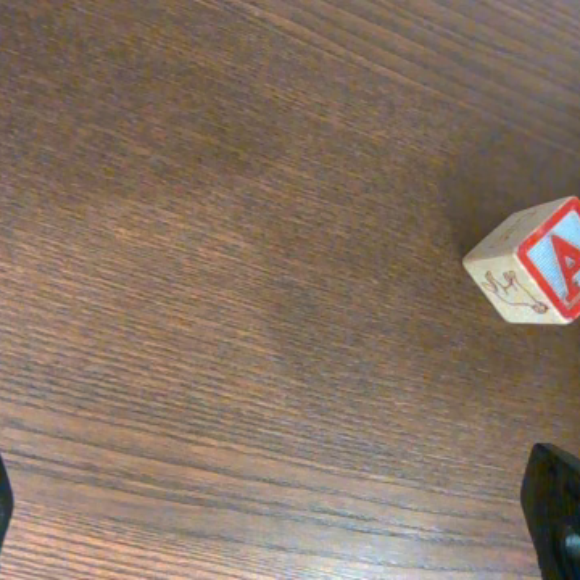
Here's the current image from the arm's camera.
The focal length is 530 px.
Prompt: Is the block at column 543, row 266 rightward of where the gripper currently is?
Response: Yep.

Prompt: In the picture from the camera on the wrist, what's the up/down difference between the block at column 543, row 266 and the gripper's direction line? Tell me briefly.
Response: 8 millimeters up in the wrist view.

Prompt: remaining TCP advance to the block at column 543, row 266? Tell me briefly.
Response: Still 77 millimeters.

